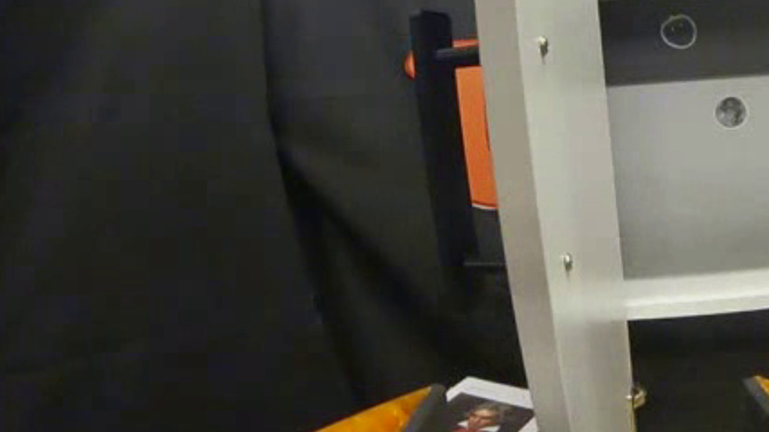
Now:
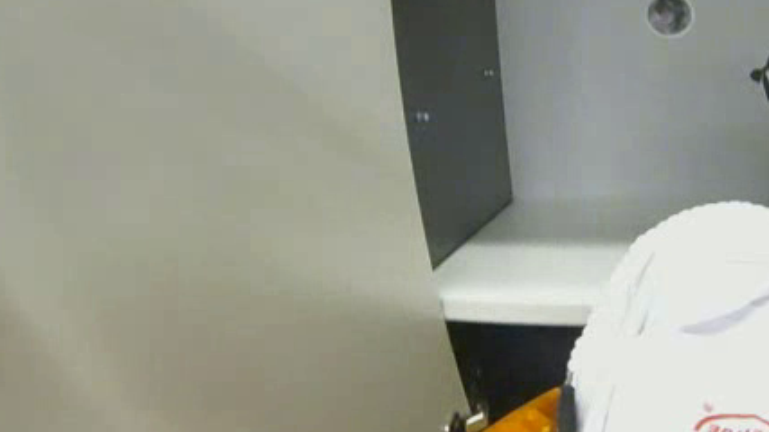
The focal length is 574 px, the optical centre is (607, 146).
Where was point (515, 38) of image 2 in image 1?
[619, 132]
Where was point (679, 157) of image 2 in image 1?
[745, 215]
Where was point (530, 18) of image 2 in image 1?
[631, 119]
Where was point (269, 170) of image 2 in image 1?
[589, 217]
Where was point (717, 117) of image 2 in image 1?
out of view
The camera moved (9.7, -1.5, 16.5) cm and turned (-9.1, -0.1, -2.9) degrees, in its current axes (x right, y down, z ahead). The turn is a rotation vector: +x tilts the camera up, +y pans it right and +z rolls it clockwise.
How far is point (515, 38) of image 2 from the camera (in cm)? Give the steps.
Same point in image 1: (619, 132)
Lens distortion: too large to triangulate
Depth ≈ 48.0 cm
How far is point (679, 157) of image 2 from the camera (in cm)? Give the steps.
Same point in image 1: (745, 215)
Lens distortion: too large to triangulate
Depth ≈ 50.7 cm
